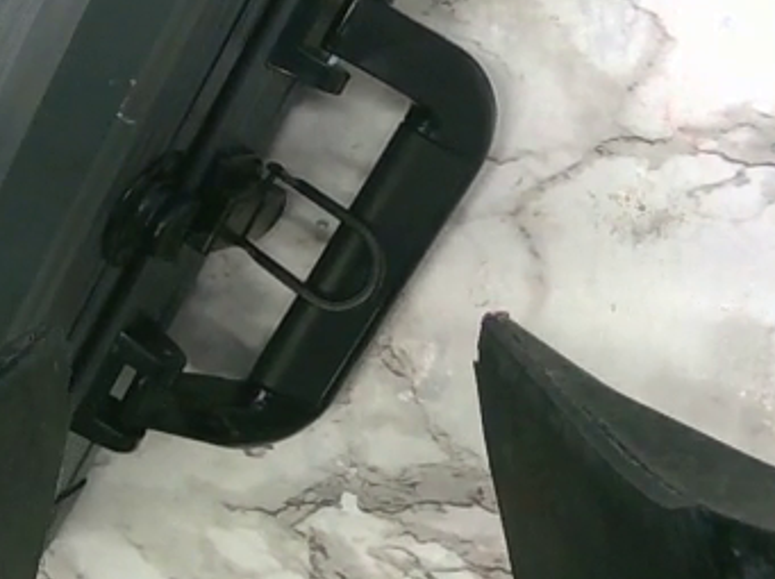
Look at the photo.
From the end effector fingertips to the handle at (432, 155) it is 112 mm.
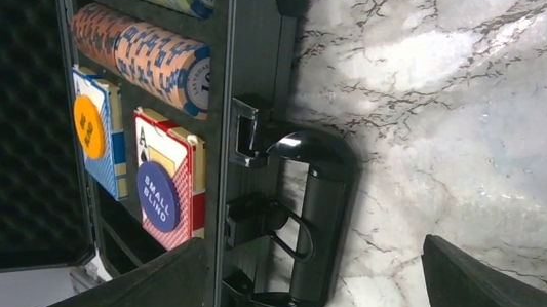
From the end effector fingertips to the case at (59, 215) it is 381 mm.
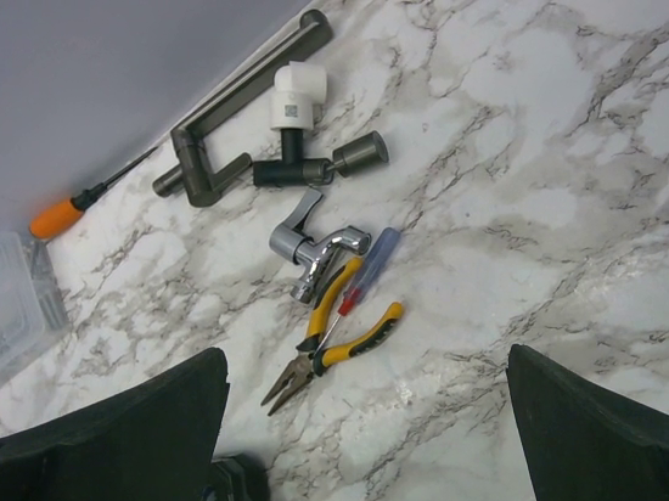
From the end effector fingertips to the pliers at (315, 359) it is 269 mm.
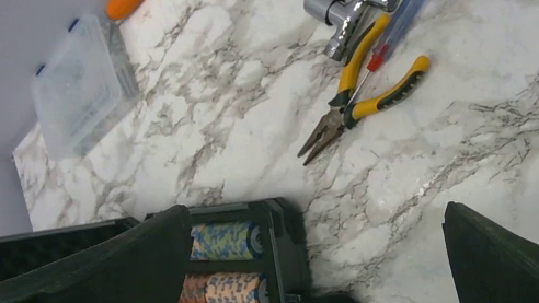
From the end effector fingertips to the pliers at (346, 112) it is 260 mm.
